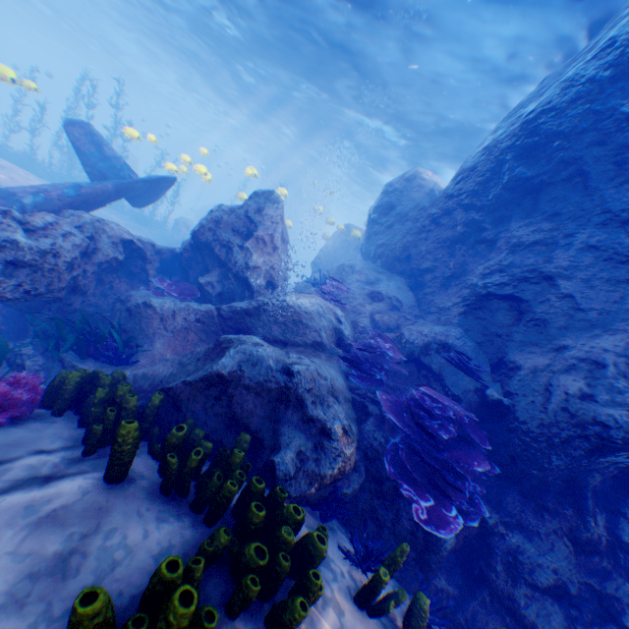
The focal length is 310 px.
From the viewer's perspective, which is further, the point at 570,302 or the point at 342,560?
the point at 570,302

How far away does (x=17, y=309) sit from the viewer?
632 cm

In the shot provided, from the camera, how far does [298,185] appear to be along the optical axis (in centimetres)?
3922

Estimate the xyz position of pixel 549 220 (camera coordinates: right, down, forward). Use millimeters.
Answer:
(4850, -1934, 6480)

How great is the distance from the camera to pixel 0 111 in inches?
2088

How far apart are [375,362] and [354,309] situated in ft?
7.72

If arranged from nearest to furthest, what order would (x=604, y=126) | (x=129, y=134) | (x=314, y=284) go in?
(x=604, y=126), (x=314, y=284), (x=129, y=134)

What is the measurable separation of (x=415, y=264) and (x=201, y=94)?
1349 inches

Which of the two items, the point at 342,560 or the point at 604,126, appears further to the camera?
the point at 604,126

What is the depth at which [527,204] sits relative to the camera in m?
7.09

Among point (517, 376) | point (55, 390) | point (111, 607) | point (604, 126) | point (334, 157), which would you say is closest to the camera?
point (111, 607)

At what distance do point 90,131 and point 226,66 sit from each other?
17099 mm

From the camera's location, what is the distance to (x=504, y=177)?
24.4ft

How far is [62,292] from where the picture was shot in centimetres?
597

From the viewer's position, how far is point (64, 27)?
112 feet

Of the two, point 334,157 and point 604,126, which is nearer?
point 604,126

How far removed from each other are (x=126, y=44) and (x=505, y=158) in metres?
37.6

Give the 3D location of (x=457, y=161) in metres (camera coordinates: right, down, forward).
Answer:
(8.48, -9.07, 18.66)

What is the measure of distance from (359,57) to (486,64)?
5.81 m

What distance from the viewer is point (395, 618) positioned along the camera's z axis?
10.8 feet

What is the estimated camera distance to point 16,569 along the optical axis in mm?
2094

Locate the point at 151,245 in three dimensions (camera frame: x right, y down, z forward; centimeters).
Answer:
(-450, -192, 870)

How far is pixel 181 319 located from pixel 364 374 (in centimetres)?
416
